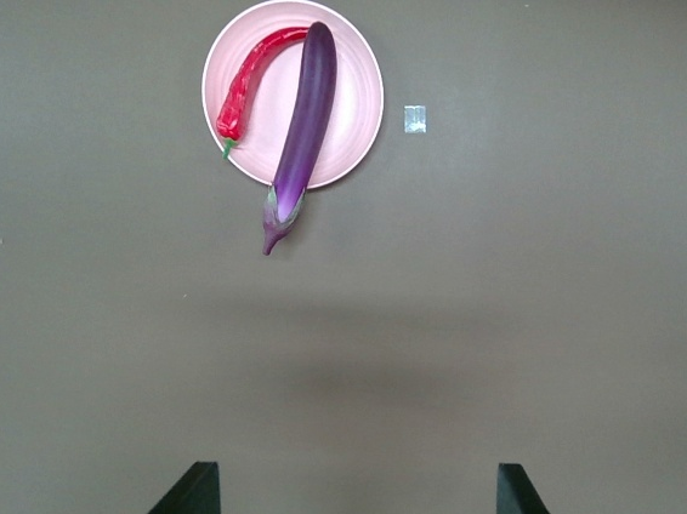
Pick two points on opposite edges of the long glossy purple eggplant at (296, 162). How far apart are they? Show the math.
Actual size ≈ 23.2 cm
Opposite edges: (277, 241), (329, 30)
Size in the image = √((329 - 277)² + (241 - 30)²) = 217 px
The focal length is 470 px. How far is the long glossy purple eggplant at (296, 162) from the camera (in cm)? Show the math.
Depth = focal length · actual size / size in the image = 470 · 23.2 / 217 = 50.2 cm
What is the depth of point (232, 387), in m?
0.600
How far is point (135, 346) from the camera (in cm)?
58.7
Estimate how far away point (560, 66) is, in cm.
53.5
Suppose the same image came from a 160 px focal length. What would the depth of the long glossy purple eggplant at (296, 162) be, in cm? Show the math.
Depth = focal length · actual size / size in the image = 160 · 23.2 / 217 = 17.1 cm
